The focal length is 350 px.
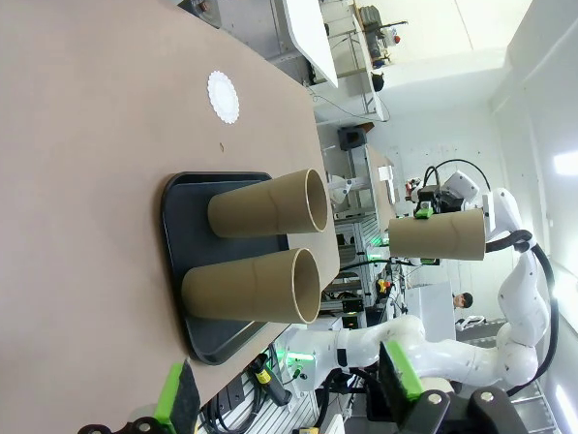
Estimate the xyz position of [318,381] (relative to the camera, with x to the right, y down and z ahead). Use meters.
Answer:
(0.081, 0.456, 0.902)

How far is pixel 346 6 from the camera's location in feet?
12.411

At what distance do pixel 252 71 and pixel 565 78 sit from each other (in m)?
1.923

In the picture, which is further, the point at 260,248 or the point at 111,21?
the point at 260,248

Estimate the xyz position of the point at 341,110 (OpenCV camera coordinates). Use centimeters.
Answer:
(54.2, -110.6, 351.8)

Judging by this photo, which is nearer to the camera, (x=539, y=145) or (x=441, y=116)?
(x=539, y=145)

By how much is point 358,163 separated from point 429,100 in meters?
1.085

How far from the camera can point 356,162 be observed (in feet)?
11.345

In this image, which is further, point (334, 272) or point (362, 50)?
point (362, 50)

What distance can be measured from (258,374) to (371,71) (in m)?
3.337

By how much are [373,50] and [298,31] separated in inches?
122.81

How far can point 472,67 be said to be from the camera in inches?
111.63

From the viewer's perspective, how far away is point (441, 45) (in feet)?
13.021

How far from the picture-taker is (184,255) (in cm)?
43.9

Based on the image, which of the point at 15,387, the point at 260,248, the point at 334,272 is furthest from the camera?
the point at 334,272

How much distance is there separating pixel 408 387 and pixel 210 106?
526 mm

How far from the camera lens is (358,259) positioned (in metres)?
3.164

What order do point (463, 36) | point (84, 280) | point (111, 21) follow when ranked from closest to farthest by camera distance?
point (84, 280) → point (111, 21) → point (463, 36)

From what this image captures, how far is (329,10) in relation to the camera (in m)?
3.861

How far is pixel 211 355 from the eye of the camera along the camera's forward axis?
0.455 metres

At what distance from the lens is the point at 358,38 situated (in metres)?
3.485

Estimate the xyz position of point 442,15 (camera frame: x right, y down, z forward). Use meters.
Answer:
(2.093, -2.765, 3.937)

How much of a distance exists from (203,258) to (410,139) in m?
3.622
